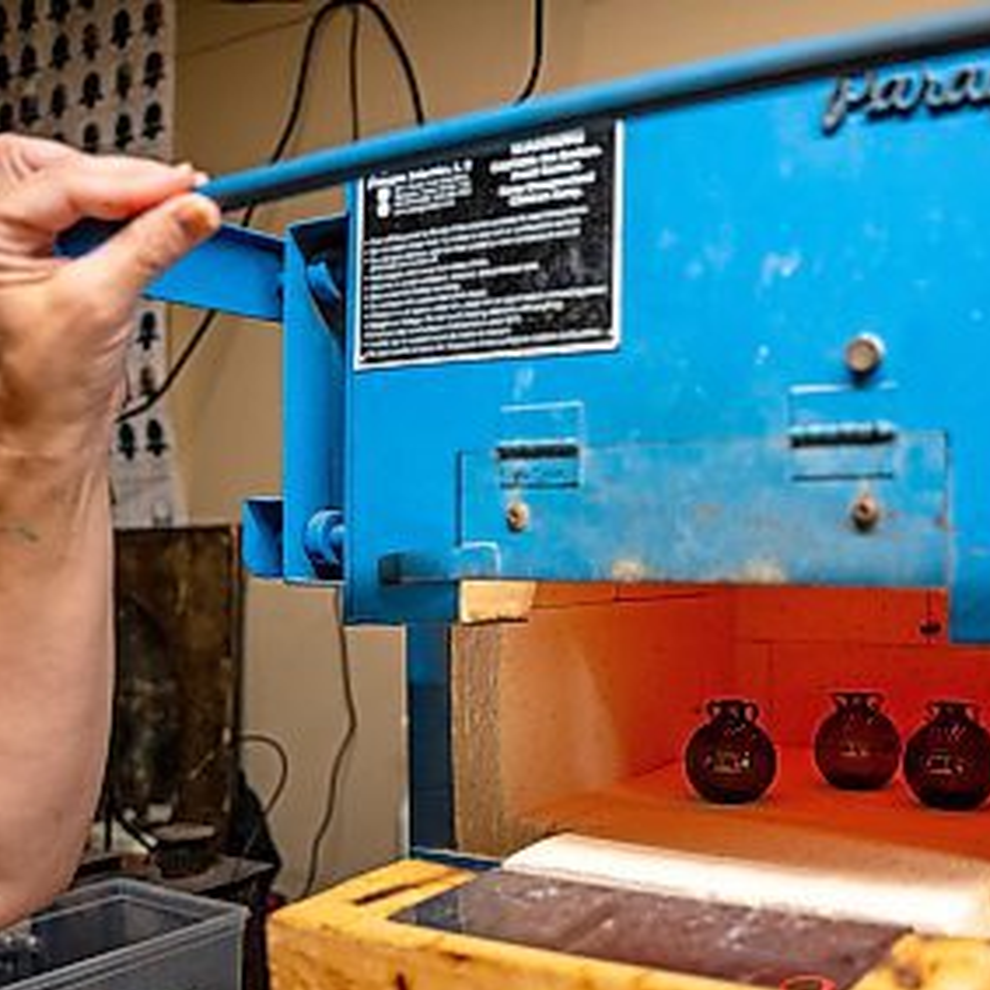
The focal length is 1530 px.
Of the dark red glass vase seen at (729,753) and the spot at pixel (858,484), nearest the camera position is the spot at pixel (858,484).
Of the spot at pixel (449,792) and the spot at pixel (904,428), nearest the camera position is the spot at pixel (904,428).
The camera is separated from the spot at pixel (760,501) by 914 millimeters.
The estimated distance from the dark red glass vase seen at (729,753) to the spot at pixel (904,428) is 407 millimeters.
